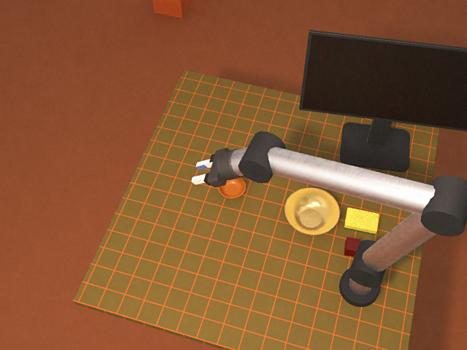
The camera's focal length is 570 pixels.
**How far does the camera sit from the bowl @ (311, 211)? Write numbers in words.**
One hundred seventy-three centimetres.

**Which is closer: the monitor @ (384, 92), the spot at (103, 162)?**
The monitor @ (384, 92).

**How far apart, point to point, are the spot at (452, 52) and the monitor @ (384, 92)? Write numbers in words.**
Twenty-three centimetres.

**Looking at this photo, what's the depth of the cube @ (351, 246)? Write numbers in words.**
One hundred sixty-three centimetres.

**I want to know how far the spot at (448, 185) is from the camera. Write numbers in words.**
One hundred twelve centimetres.

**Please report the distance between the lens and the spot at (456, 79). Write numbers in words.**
One hundred fifty-five centimetres.

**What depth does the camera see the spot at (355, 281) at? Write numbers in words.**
One hundred forty-seven centimetres.

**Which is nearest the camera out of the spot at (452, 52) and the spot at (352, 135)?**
The spot at (452, 52).

